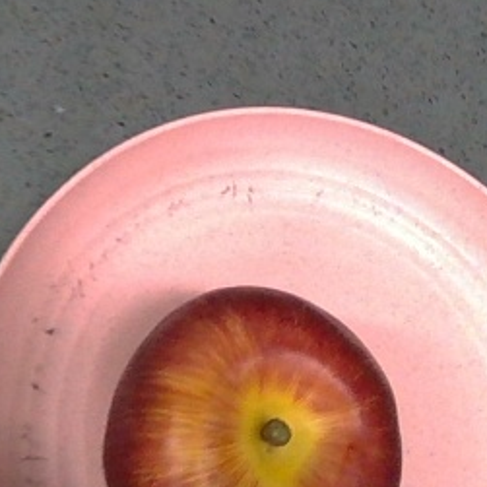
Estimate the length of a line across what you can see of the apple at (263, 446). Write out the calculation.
Physical size ≈ 7.4 cm
Endpoints: (103, 446), (398, 446)
Apparent size = 398 - 103 = 295 px
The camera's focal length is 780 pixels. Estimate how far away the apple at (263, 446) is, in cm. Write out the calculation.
Distance from the camera = focal length × physical size / apparent size = 780 × 7.4 / 295 = 19.6 cm
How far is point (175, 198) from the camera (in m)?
0.28
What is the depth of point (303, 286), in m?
0.28
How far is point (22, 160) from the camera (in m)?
0.29
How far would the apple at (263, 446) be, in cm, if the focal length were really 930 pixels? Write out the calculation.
Distance from the camera = focal length × physical size / apparent size = 930 × 7.4 / 295 = 23.3 cm
